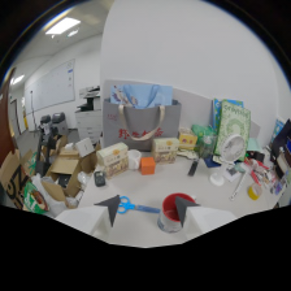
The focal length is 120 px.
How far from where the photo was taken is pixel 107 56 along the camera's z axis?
1.346ft

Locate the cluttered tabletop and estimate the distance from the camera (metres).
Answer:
(215,195), 0.325 metres

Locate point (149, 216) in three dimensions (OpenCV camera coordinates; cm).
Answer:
(1.3, 20.0, 28.0)

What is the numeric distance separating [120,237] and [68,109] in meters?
3.50

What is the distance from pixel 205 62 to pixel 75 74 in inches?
122.03

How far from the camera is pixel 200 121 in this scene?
0.57 metres

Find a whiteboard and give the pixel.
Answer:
[55, 85]

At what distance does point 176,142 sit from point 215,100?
1.127 feet

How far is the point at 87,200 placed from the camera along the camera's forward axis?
12.01 inches

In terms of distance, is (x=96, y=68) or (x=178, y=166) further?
(x=96, y=68)

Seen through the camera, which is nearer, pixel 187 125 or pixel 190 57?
pixel 190 57

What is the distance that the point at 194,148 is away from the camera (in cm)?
56.0

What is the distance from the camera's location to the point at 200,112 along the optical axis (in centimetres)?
54.3

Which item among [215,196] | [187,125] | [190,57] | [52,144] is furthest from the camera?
[52,144]

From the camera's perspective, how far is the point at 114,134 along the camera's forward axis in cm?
48.5

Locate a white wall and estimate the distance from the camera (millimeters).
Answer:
[195, 59], 395 millimeters

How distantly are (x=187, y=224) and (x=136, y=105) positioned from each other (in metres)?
0.48

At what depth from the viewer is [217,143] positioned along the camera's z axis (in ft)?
1.60

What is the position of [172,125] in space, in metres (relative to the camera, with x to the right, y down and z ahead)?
(0.113, -0.089, 0.469)

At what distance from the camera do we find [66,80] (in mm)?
2116
